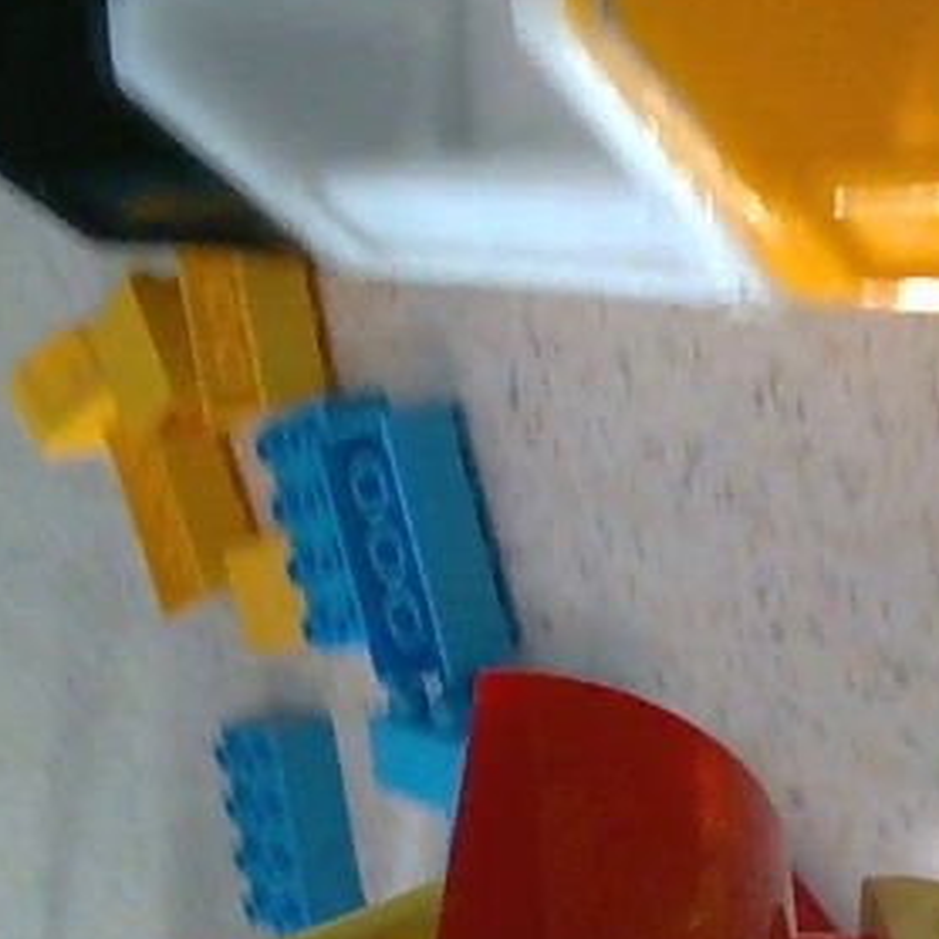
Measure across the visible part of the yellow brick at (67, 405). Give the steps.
True span ≈ 3.6 cm
Edge pixels: (41, 349), (90, 453)
Span in pixels = √((90 − 41)² + (453 − 349)²) = 115 px
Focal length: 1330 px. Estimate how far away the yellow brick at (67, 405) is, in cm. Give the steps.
Depth = focal length × true span ÷ span in pixels = 1330 × 3.6 ÷ 115 = 41.6 cm
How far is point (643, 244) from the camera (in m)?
0.219
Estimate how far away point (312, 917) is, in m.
0.379
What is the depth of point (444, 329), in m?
0.318
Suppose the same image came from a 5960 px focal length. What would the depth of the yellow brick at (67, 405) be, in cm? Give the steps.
Depth = focal length × true span ÷ span in pixels = 5960 × 3.6 ÷ 115 = 186.6 cm
